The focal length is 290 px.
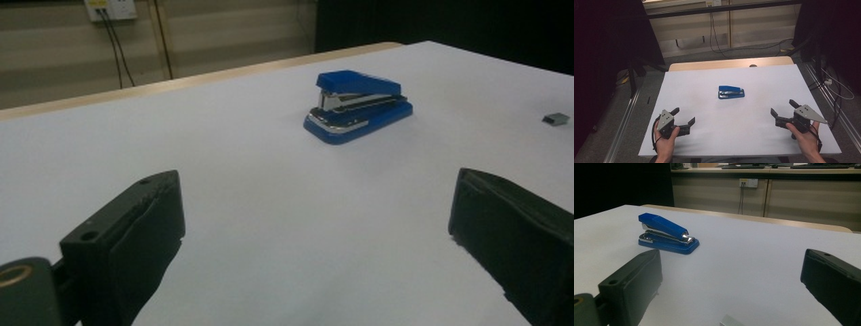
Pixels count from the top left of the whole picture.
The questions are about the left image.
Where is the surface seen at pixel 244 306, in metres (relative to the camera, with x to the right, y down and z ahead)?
(-0.024, 0.080, 0.164)

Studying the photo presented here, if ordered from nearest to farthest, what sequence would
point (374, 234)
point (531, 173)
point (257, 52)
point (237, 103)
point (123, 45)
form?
point (374, 234) < point (531, 173) < point (237, 103) < point (123, 45) < point (257, 52)

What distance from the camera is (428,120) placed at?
341 mm

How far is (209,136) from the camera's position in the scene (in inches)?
12.18

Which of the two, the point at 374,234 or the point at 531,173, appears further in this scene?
the point at 531,173

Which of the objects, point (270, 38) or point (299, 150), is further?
point (270, 38)

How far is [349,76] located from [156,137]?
209 millimetres

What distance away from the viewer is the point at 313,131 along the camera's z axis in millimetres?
310

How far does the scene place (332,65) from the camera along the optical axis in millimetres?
490

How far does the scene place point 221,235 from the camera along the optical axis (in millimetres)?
204

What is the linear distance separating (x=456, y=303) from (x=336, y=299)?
2.69 inches

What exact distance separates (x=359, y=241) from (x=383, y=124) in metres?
0.17

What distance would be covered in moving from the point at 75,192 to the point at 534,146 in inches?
17.06

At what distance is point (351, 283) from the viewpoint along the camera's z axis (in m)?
0.18

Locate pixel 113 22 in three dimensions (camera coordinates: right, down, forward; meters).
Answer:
(-0.720, -0.580, 1.203)

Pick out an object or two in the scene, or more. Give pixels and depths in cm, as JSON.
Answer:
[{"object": "stapler", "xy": [358, 106], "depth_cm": 31.2}, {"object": "staples", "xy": [555, 118], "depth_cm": 33.8}]

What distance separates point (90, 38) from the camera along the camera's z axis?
1.16m

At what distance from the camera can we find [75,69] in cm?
116.9
